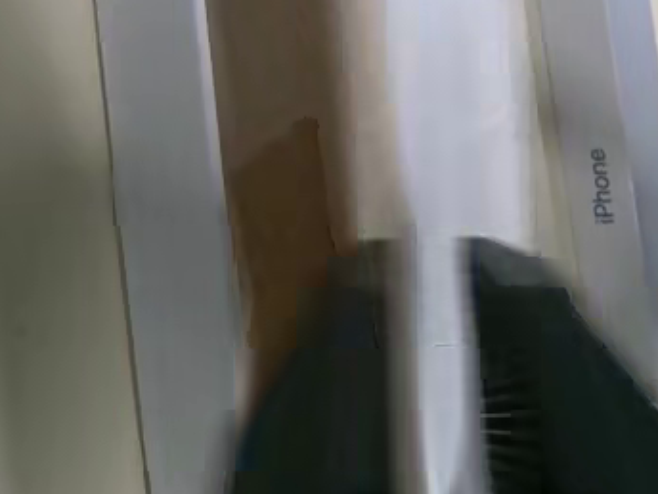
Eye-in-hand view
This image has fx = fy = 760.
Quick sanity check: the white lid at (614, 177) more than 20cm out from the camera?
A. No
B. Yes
B
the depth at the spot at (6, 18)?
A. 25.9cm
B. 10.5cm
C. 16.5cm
B
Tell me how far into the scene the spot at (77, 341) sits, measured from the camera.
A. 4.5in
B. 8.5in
A
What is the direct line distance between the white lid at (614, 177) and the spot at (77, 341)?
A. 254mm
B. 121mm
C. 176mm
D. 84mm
A
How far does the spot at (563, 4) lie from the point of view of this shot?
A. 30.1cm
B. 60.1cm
A
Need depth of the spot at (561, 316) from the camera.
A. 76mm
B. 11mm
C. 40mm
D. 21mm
A
